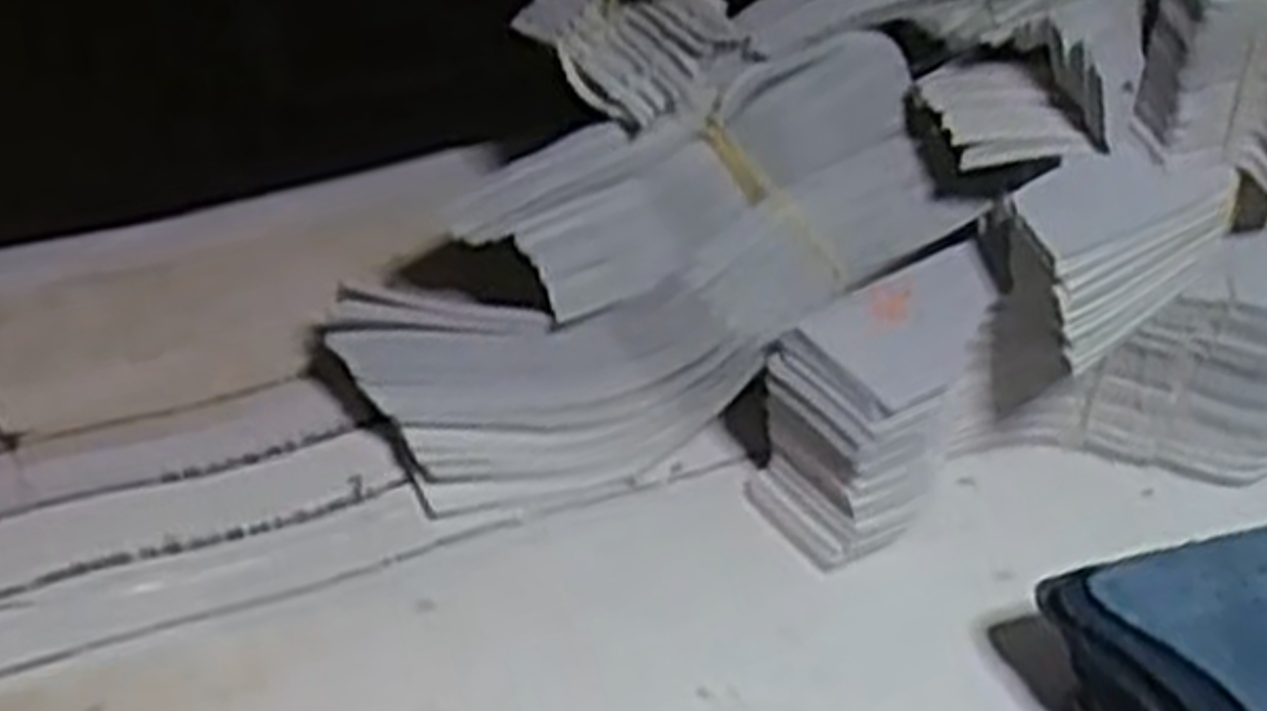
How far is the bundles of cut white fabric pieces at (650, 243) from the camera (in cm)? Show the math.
Edges: (388, 423), (909, 71)
Actual size ≈ 18.8 cm
Size in pixels = √((909 − 388)² + (423 − 71)²) = 629 px
Focal length ≈ 1670 px
Distance from the camera = focal length × actual size / size in pixels = 1670 × 18.8 / 629 = 49.9 cm
